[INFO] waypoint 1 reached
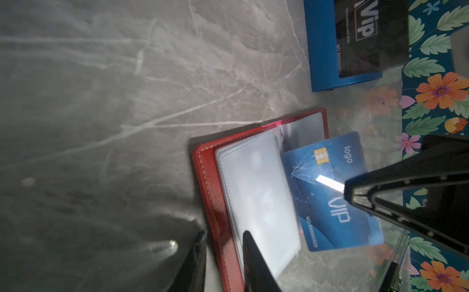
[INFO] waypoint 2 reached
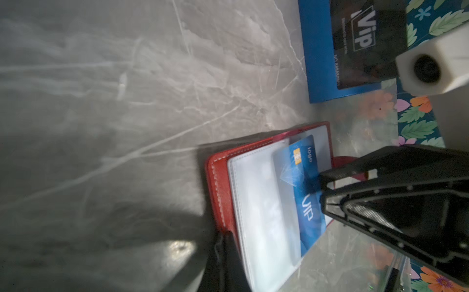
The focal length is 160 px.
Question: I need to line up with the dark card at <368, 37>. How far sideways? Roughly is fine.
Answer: 5 in right.

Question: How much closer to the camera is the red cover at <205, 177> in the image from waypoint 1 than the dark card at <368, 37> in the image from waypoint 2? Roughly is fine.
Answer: 2 in.

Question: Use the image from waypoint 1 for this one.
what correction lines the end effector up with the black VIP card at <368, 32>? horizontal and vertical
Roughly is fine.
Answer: 5 in right, then 4 in up.

